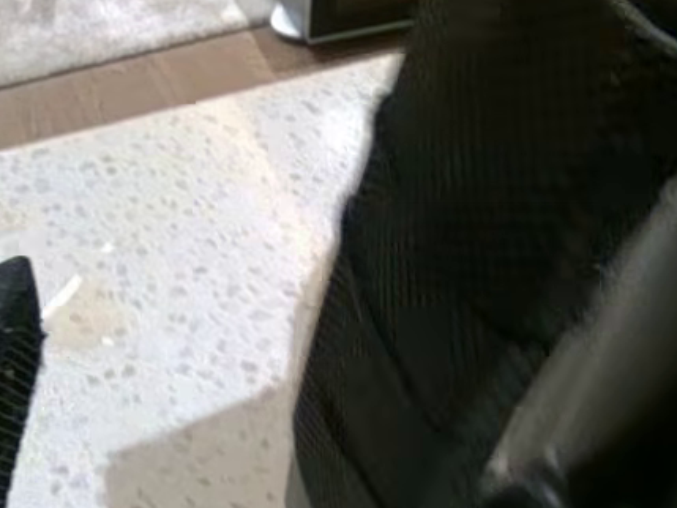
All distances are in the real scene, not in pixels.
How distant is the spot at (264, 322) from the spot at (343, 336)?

Estimated: 14.6cm.

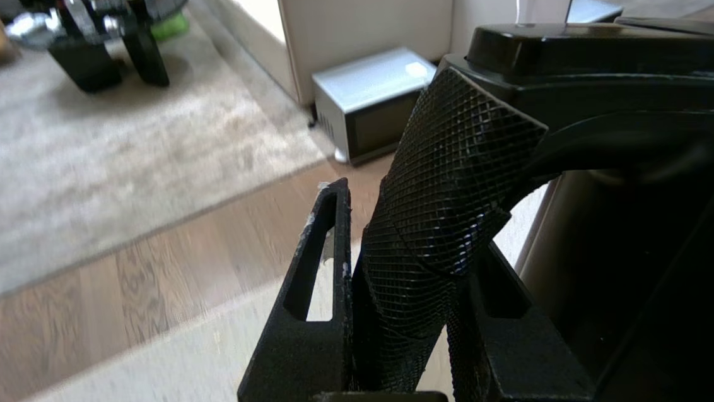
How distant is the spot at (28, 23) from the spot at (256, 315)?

Estimated: 253.9cm.

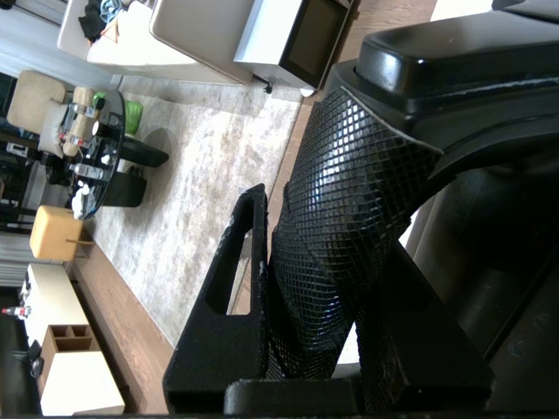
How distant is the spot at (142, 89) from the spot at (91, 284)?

Estimated: 184.1cm.

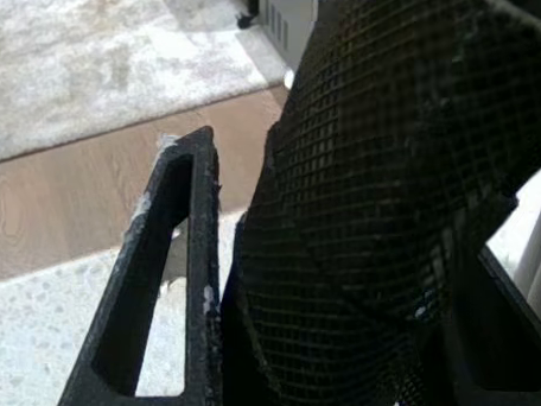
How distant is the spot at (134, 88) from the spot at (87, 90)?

Estimated: 11.5cm.

